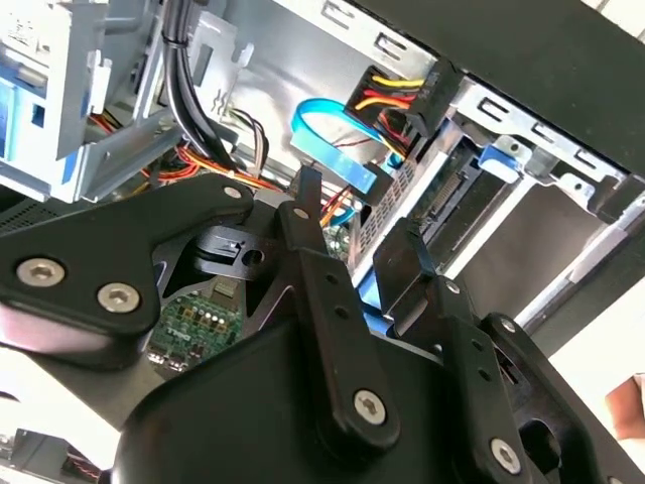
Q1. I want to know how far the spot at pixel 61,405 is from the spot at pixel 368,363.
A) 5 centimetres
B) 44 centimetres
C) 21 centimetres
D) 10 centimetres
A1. A) 5 centimetres

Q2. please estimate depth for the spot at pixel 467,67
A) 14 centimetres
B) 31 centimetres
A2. A) 14 centimetres

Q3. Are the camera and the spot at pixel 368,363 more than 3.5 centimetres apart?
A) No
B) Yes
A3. B) Yes

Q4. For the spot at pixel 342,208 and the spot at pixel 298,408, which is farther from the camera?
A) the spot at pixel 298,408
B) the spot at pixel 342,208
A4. B) the spot at pixel 342,208

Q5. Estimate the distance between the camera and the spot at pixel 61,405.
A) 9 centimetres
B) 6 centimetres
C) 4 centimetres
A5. B) 6 centimetres

